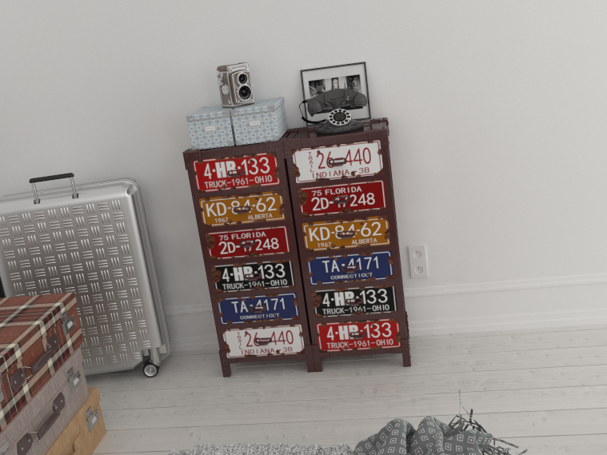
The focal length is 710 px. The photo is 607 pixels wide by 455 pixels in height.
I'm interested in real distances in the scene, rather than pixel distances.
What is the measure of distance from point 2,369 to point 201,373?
42.2 inches

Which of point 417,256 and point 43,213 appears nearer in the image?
point 43,213

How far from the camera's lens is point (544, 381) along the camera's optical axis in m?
2.54

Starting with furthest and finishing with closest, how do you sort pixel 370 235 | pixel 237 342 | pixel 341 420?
pixel 237 342 > pixel 370 235 > pixel 341 420

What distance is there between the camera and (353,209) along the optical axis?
8.56 feet

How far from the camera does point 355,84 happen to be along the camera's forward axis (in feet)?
8.99

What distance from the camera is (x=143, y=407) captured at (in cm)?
272

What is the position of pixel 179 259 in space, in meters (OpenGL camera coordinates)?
(-0.54, -0.14, -3.06)

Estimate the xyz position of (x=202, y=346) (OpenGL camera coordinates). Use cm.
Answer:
(-45, -53, -315)

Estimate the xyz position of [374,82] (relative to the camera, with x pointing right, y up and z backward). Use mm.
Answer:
(274, 559, -2742)

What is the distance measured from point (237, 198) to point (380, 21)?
857mm

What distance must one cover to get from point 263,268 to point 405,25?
1059 millimetres

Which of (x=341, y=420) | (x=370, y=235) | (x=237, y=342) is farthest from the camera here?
(x=237, y=342)

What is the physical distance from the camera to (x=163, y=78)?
2.83 metres

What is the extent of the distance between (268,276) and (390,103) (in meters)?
0.82

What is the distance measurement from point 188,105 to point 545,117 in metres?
1.39

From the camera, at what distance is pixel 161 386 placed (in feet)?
9.40

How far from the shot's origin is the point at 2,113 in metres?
2.95

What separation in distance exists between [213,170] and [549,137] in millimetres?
1283

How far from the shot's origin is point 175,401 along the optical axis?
274 centimetres

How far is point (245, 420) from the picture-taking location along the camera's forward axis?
8.35 feet

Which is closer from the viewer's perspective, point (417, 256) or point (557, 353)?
point (557, 353)

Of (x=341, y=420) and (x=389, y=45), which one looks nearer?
(x=341, y=420)
